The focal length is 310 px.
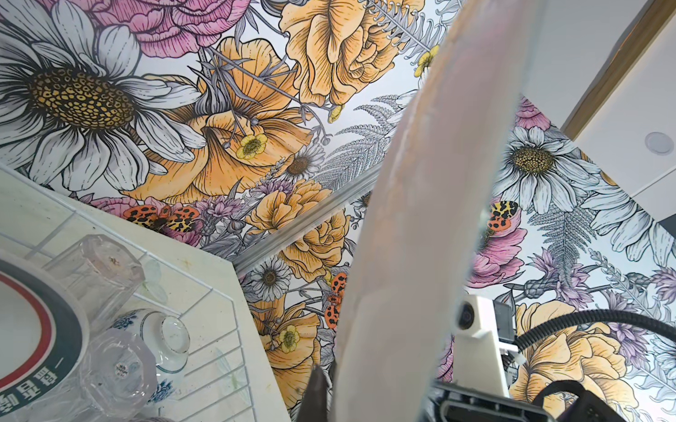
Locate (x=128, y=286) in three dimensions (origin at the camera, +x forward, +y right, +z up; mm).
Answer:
(303, -207, -71)

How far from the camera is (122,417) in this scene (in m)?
0.235

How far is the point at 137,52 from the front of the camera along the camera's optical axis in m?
0.377

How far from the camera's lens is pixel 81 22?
32.9 cm

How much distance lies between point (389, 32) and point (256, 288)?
0.691 meters

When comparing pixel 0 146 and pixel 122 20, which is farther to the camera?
pixel 0 146

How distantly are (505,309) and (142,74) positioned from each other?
1.587 feet

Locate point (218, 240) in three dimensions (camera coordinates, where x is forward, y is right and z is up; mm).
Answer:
(775, -302, -71)

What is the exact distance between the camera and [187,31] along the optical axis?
0.389 metres

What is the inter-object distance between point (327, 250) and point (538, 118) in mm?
683

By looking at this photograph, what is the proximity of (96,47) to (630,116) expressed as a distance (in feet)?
7.951

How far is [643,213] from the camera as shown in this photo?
2.359 feet

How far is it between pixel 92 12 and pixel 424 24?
0.518m

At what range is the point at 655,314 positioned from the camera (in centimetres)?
65.4

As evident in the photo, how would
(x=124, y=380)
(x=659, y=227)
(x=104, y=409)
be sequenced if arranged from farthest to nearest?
1. (x=659, y=227)
2. (x=124, y=380)
3. (x=104, y=409)

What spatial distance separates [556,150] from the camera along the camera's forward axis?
0.812 metres

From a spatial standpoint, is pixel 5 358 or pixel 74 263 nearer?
pixel 5 358

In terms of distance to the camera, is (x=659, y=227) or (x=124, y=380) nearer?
(x=124, y=380)

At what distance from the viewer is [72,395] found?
0.720ft

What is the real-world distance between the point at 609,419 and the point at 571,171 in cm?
73.8

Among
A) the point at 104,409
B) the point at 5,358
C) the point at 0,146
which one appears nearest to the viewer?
the point at 5,358

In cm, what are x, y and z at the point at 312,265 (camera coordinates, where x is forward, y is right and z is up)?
(86.8, -7.2, -14.6)

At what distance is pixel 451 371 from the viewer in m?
0.432
